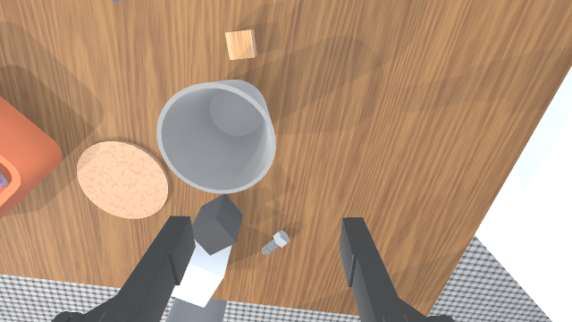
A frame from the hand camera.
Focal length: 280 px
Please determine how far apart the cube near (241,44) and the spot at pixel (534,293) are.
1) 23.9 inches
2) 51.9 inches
1)
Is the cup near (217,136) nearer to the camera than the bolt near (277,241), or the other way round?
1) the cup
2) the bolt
1)
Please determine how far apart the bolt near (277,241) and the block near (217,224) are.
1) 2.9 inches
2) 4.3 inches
1)
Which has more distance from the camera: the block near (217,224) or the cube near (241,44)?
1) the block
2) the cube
1)
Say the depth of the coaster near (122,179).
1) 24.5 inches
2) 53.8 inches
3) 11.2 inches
3)
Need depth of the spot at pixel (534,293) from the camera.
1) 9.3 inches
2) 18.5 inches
2)
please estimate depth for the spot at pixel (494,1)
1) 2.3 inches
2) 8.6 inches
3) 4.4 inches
2)
